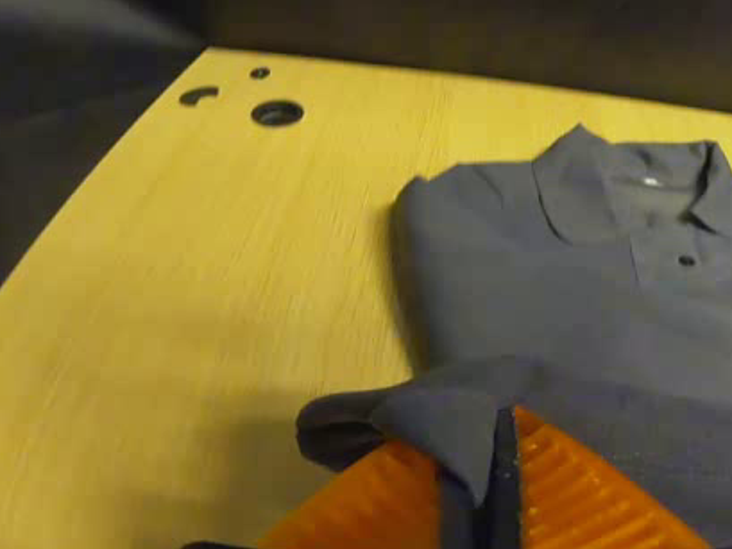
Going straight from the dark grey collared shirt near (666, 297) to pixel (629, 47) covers 35.1 cm.
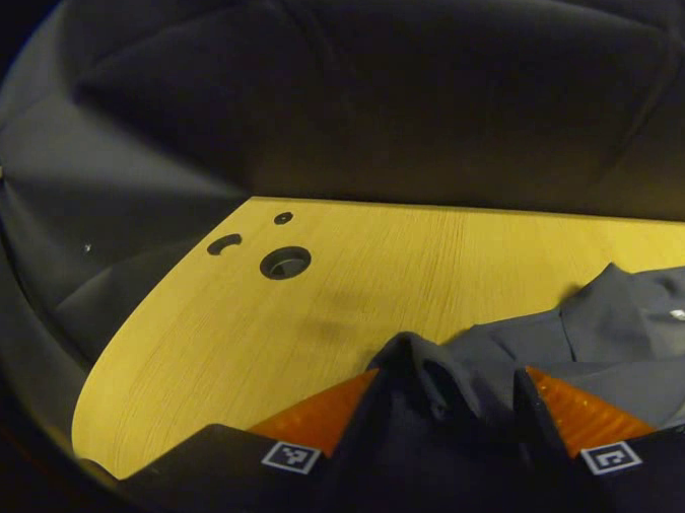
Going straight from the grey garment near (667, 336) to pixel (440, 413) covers 18.5 cm.
